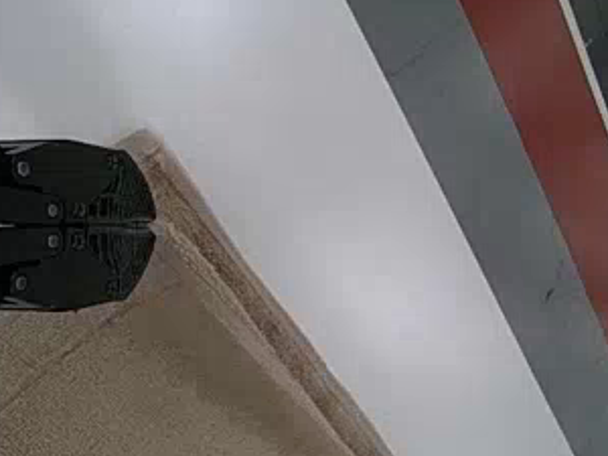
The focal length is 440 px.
**Question:** What's the z-distance of point [594, 88] from the camera?
a: 728 cm
b: 1257 cm
c: 244 cm
d: 421 cm
**Answer:** c

**Question:** Camera-to-point [165, 55] range?
a: 59 cm
b: 27 cm
**Answer:** b

**Question:** Checking: how far is point [232, 329] from point [165, 55]?
a: 28 cm
b: 11 cm
c: 44 cm
d: 18 cm
**Answer:** d

**Question:** How far away does point [177, 426] sit from the point where this was shot?
a: 56 cm
b: 26 cm
**Answer:** b

**Question:** Find the distance between point [578, 157] and the camera.
a: 227 cm
b: 142 cm
c: 89 cm
d: 56 cm
**Answer:** a

**Question:** How do point [232, 329] and point [5, 347] compare, which is closer to the camera?
a: point [232, 329]
b: point [5, 347]
**Answer:** b

